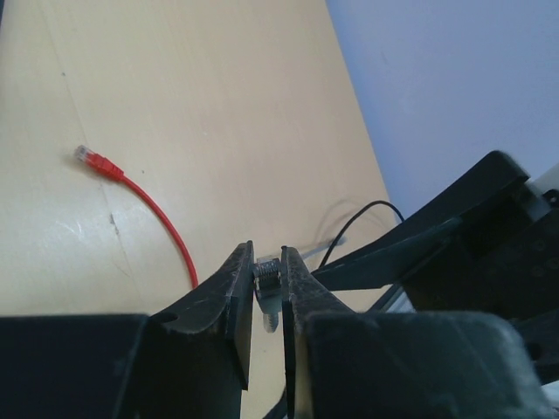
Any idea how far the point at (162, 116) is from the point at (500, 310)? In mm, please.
349 millimeters

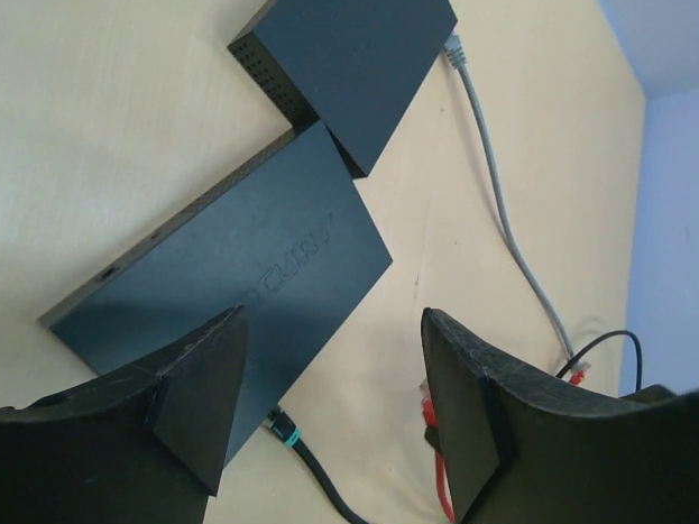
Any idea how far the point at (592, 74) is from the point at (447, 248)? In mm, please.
418 millimeters

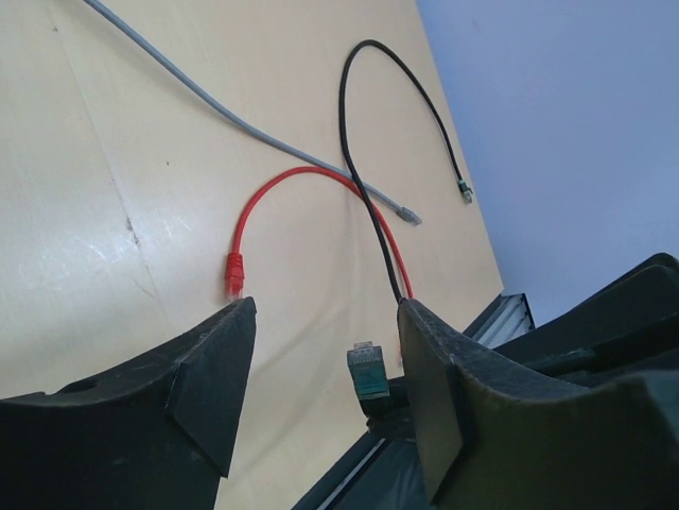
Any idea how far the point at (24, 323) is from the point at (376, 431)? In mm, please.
210 millimeters

